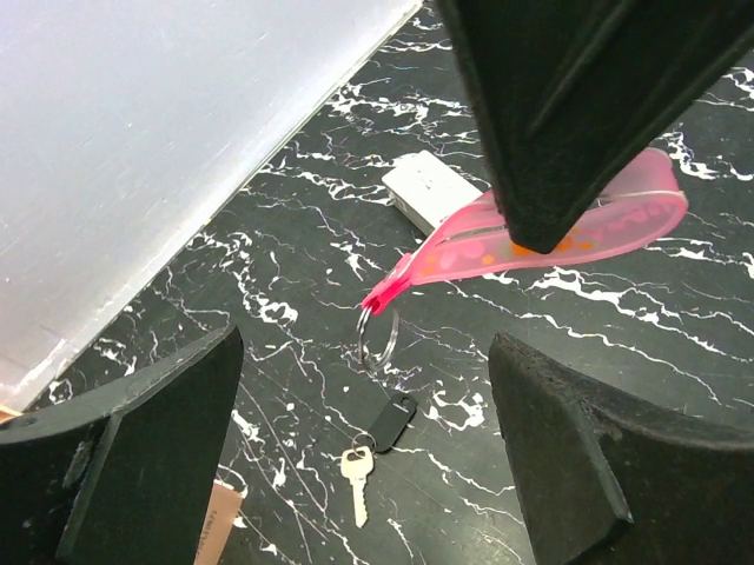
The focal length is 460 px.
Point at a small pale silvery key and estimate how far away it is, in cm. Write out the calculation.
Location: (357, 462)
Endpoints: (356, 449), (356, 525)
Apparent span = 525 - 449 = 76 px
Actual span ≈ 5.0 cm
Distance from the camera = focal length × actual span / apparent span = 460 × 5.0 / 76 = 30.3 cm
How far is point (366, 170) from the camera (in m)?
0.518
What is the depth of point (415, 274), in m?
0.150
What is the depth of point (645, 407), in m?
0.087
